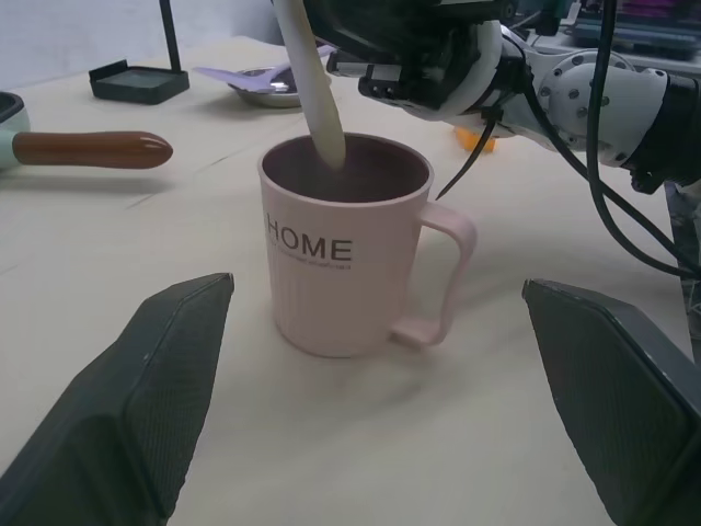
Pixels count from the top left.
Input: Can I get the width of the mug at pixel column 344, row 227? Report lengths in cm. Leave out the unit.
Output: 10.0
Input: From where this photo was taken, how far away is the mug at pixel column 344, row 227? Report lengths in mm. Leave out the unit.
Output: 181
